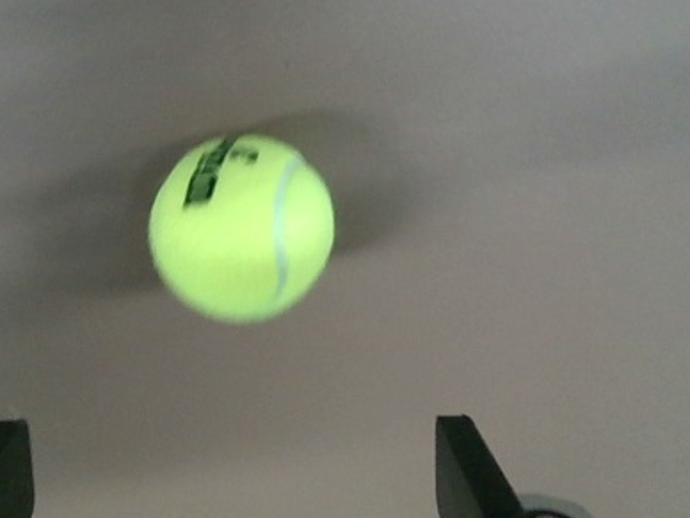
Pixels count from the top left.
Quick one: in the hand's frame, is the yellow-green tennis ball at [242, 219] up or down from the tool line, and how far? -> 3.7 cm up
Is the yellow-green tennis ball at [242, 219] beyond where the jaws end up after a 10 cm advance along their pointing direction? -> Nope
